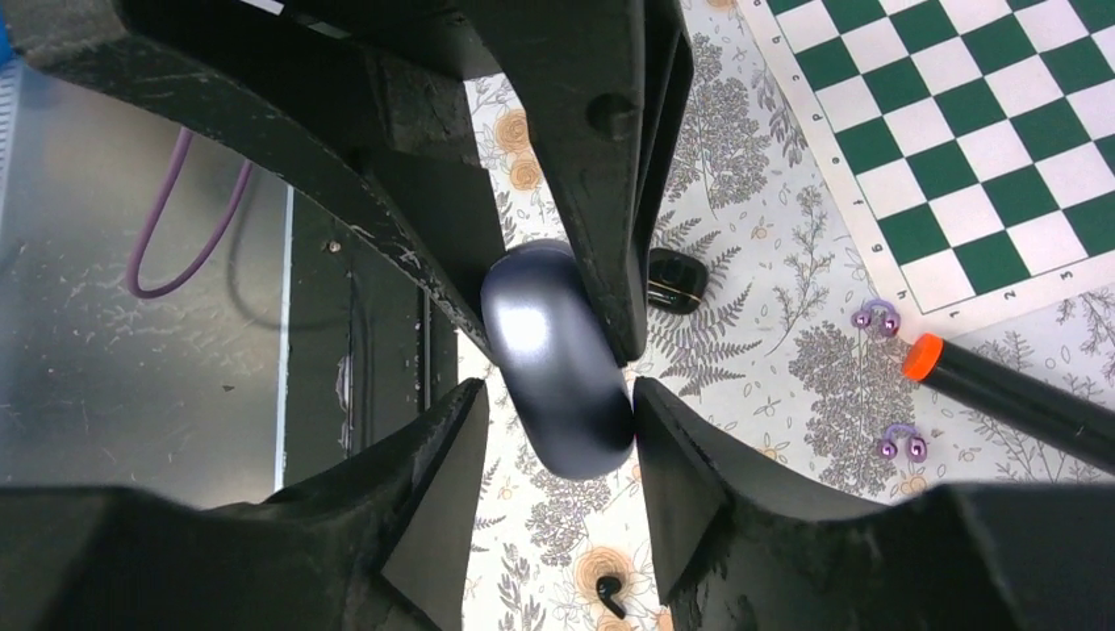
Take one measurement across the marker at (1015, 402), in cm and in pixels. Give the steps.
True span ≈ 3.3 cm
Opposite edges: (1006, 424), (1028, 376)
Span in pixels = sqrt((1028 - 1006)^2 + (424 - 376)^2) = 53 px
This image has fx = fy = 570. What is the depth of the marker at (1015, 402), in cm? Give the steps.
Depth = focal length * true span / span in pixels = 570 * 3.3 / 53 = 35.5 cm
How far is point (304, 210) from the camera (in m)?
0.51
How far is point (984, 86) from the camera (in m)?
0.41
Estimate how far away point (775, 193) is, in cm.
42.9
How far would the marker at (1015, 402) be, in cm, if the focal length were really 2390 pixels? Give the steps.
Depth = focal length * true span / span in pixels = 2390 * 3.3 / 53 = 148.8 cm
